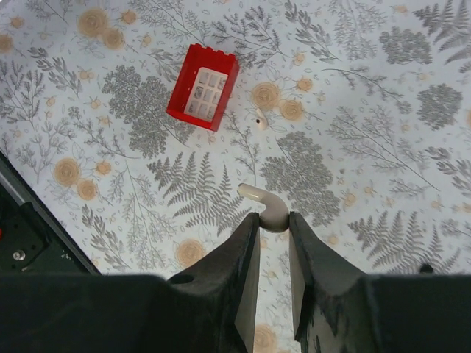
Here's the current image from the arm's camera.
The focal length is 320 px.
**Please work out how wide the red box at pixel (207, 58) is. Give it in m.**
I'd estimate 0.07 m.

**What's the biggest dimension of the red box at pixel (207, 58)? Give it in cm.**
About 10 cm, I think.

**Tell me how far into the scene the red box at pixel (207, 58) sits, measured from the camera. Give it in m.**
Approximately 0.43 m.

